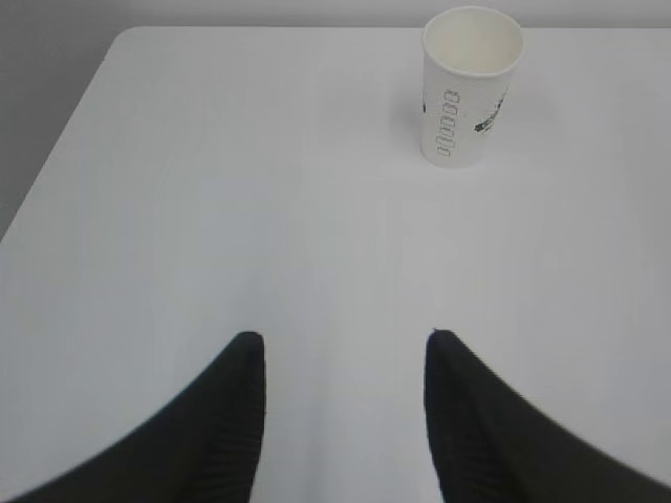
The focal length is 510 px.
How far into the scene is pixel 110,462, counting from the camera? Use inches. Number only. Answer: 2.8
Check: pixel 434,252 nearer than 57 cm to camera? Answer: yes
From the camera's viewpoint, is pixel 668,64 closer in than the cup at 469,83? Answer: no
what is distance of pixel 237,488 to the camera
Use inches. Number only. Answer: 3.6
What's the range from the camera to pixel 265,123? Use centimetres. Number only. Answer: 53.1
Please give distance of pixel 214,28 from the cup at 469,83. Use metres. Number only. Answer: 0.379
